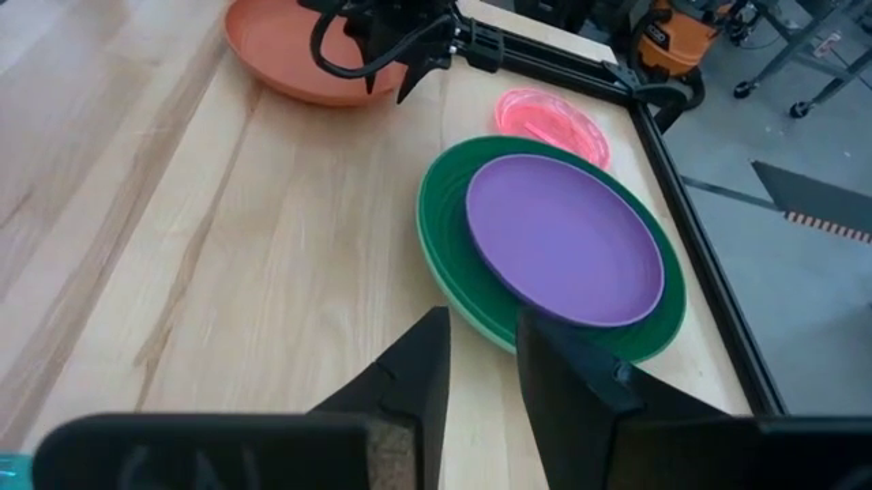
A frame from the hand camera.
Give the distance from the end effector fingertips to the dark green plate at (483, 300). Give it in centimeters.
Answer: Around 21.7 cm.
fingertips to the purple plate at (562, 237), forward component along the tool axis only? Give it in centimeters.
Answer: Around 30.0 cm.
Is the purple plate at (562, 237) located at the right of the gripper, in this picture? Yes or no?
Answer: Yes.
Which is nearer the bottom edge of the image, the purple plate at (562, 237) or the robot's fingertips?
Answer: The robot's fingertips.
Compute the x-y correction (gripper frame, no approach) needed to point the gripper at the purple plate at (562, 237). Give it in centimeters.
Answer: Right by 10.7 cm, down by 8.3 cm.
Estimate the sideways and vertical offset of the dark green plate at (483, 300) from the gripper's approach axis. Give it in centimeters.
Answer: Right by 2.2 cm, down by 9.4 cm.
